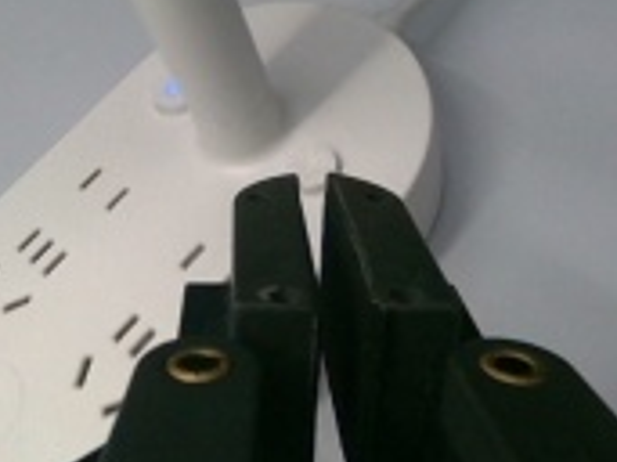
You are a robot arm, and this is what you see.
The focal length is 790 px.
Which is further off, the spot at (431, 369) or the spot at (438, 30)?
Answer: spot at (438, 30)
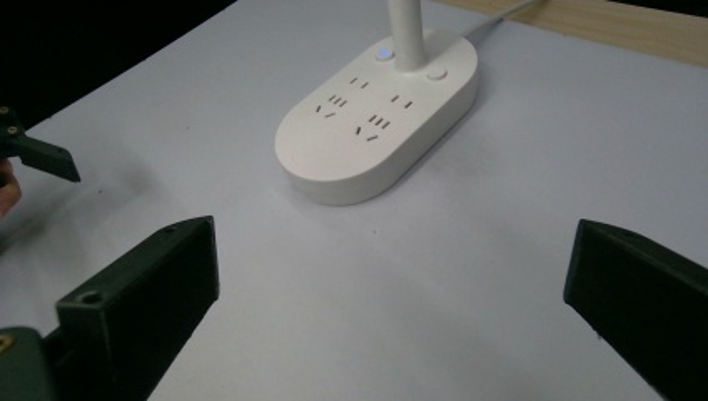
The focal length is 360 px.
Which is further off, the spot at (242, 326) or the spot at (326, 114)?
Answer: spot at (326, 114)
